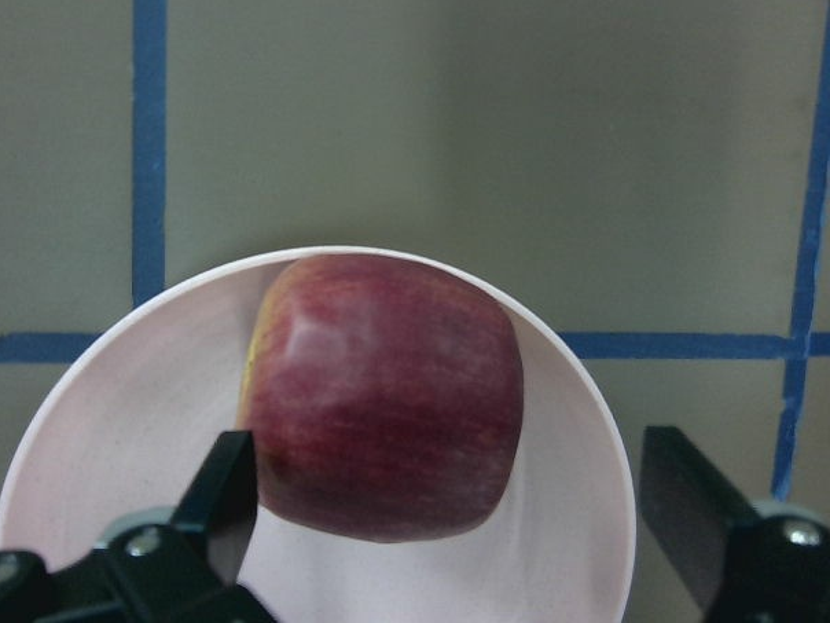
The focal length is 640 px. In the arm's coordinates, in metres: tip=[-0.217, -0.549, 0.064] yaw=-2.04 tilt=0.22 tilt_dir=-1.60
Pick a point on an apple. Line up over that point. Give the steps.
Apple: pixel (382, 399)
Spot straight below the gripper: (447, 446)
Error right in the picture ≈ -0.017 m
Error up in the picture ≈ 0.014 m
Picture right, in the arm's axes = (cos(yaw), sin(yaw)) = (cos(-2.04), sin(-2.04)) = (-0.452, -0.892)
Picture up, in the arm's axes = (-sin(yaw), cos(yaw)) = (0.892, -0.452)
Move = error right × picture right + error up × picture up = -0.017 × (-0.452, -0.892) + 0.014 × (0.892, -0.452) = (0.020, 0.009) m
Goal = tip + move = (-0.217, -0.549) + (0.020, 0.009) = (-0.197, -0.540) m
Distance to move = √(0.020² + 0.009²) = 0.022 m
Lined up before the move (within 0.02 m)? 0.022 ≥ 0.02, so no
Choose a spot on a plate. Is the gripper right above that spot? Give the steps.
Plate: pixel (125, 427)
Spot straight below the gripper: (447, 446)
Error right in the picture ≈ -0.087 m
Error up in the picture ≈ -0.005 m (measured parallel to the ground, though from here the point appears above the landing spot)
Picture right, in the arm's axes = (cos(yaw), sin(yaw)) = (cos(-2.04), sin(-2.04)) = (-0.452, -0.892)
Picture up, in the arm's axes = (-sin(yaw), cos(yaw)) = (0.892, -0.452)
Move = error right × picture right + error up × picture up = -0.087 × (-0.452, -0.892) + (-0.005) × (0.892, -0.452) = (0.035, 0.080) m
Goal = tip + move = (-0.217, -0.549) + (0.035, 0.080) = (-0.182, -0.469) m
Distance to move = √(0.035² + 0.080²) = 0.087 m
Lined up (within 0.02 m)? 0.087 ≥ 0.02, so no
